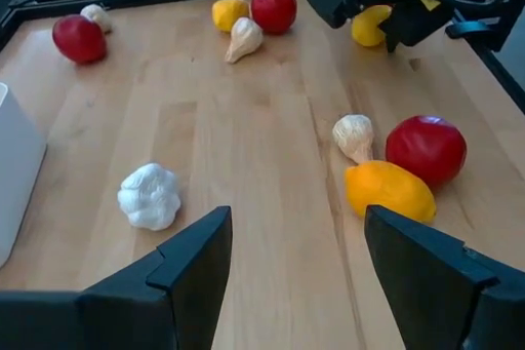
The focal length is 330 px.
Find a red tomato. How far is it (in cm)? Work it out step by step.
Position in the image: (425, 144)
Endpoints: (396, 127), (460, 167)
Apparent span = √((460 - 396)² + (167 - 127)²) = 75 px
Actual span ≈ 6.4 cm
Distance = focal length × actual span / apparent span = 330 × 6.4 / 75 = 28.2 cm
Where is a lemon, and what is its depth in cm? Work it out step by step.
Position in the image: (381, 185)
Endpoints: (345, 186), (432, 194)
Apparent span = √((432 - 345)² + (194 - 186)²) = 87 px
Actual span ≈ 7.0 cm
Distance = focal length × actual span / apparent span = 330 × 7.0 / 87 = 26.6 cm
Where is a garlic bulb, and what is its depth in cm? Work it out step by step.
Position in the image: (245, 32)
Endpoints: (231, 39), (259, 45)
Apparent span = √((259 - 231)² + (45 - 39)²) = 29 px
Actual span ≈ 4.0 cm
Distance = focal length × actual span / apparent span = 330 × 4.0 / 29 = 45.5 cm
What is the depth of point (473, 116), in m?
0.37
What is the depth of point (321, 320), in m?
0.26
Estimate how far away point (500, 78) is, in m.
0.40
